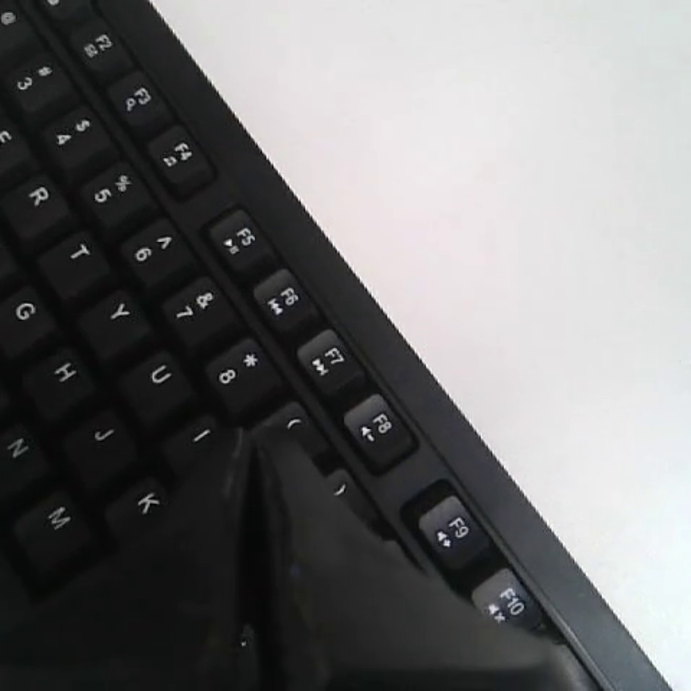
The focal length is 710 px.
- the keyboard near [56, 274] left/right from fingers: left 47 mm
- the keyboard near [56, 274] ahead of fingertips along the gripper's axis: 71 mm
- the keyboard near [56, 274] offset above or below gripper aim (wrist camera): up 21 mm
